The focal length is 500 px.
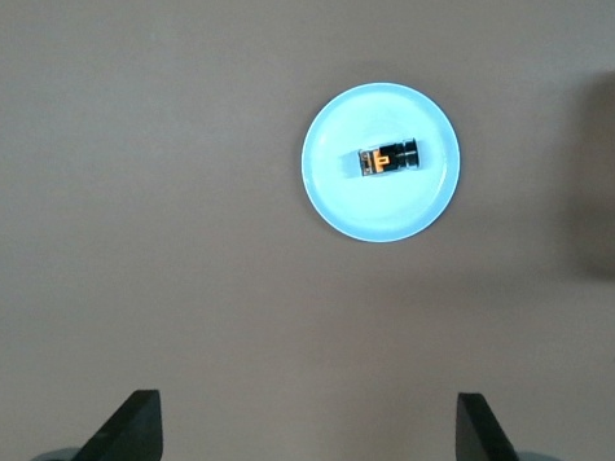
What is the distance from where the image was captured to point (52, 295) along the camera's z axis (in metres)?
0.659

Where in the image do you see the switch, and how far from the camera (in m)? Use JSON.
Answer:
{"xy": [386, 158], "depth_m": 0.565}

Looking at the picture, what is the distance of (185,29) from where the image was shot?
59.9 centimetres

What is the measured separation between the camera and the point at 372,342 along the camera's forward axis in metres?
0.638

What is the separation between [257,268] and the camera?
0.634m

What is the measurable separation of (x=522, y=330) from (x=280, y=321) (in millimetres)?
309

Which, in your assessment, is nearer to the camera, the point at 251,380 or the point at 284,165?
the point at 284,165

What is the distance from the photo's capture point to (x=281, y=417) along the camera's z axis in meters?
0.661

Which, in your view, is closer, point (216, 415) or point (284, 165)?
point (284, 165)

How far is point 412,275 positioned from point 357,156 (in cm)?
16.3

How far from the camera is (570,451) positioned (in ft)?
2.102

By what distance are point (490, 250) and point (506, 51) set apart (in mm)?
239

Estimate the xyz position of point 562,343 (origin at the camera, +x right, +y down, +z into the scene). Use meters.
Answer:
(0.327, 0.145, 0.621)

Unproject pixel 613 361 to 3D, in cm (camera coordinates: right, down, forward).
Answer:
(39.5, 17.0, 61.9)

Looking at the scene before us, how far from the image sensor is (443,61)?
1.910 feet

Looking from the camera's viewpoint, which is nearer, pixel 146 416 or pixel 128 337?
pixel 146 416

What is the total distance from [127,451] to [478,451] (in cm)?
8.9

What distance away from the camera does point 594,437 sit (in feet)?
2.085
